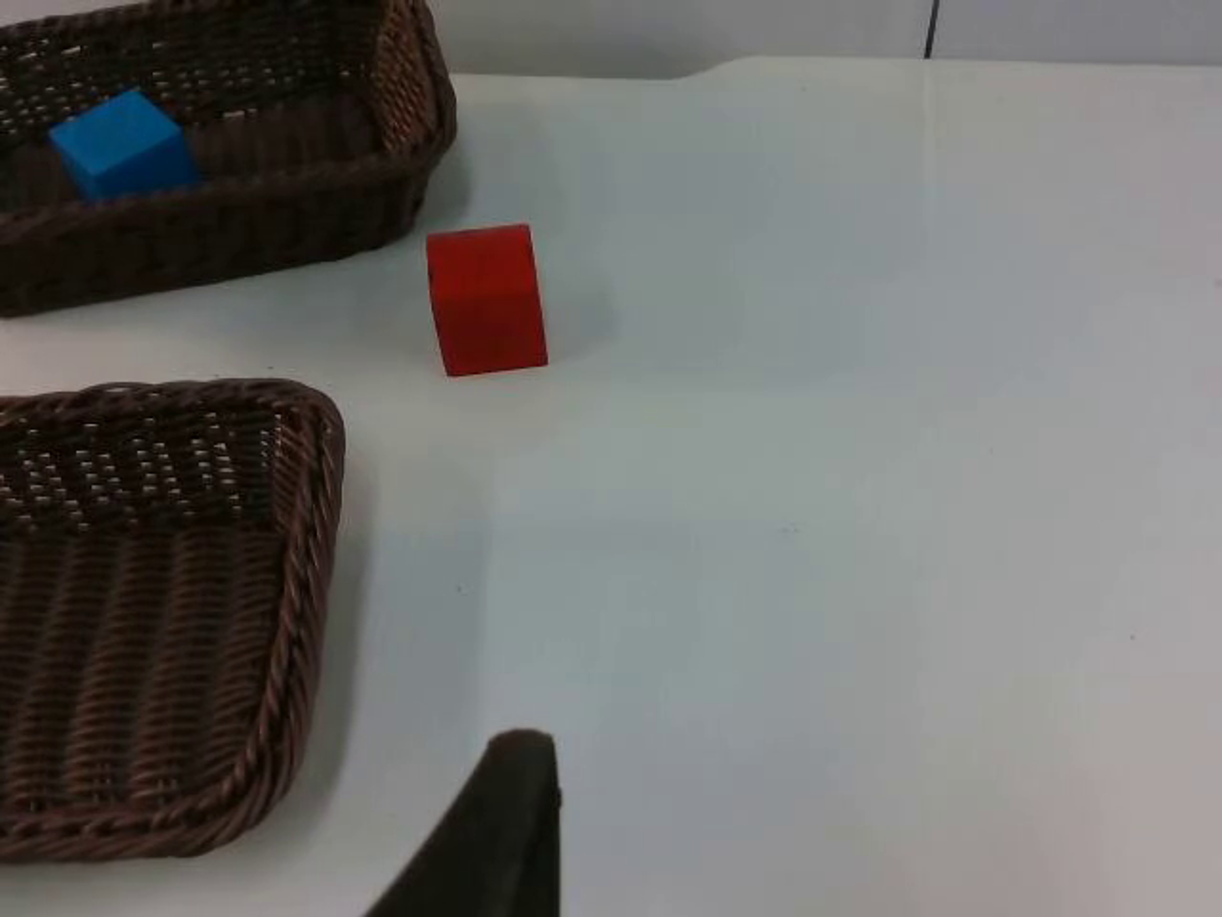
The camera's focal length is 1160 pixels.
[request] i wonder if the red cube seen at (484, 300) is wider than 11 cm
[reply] no
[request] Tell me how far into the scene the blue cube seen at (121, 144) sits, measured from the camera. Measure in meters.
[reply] 0.574 m
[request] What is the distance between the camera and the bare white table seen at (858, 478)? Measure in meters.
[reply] 0.504 m
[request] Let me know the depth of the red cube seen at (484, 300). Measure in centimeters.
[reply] 52.4 cm
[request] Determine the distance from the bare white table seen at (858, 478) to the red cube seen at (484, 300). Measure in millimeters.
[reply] 184 mm
